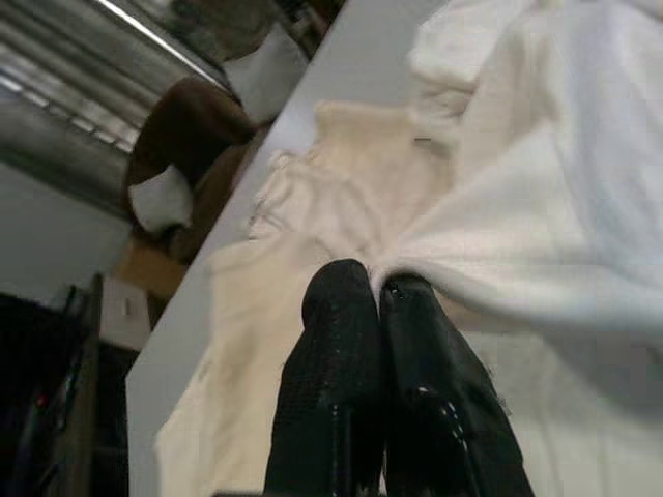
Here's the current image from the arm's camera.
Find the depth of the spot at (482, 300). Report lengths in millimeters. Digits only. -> 81
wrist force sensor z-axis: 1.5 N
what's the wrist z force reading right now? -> The wrist z-axis force reads 1.5 N.
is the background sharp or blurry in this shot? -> The background is blurry.
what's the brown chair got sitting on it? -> There's a light-colored pillow on the brown chair.
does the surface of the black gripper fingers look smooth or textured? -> The left finger has a fine textured surface, while the right one looks smoother and shinier.
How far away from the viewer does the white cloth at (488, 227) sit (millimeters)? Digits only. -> 92
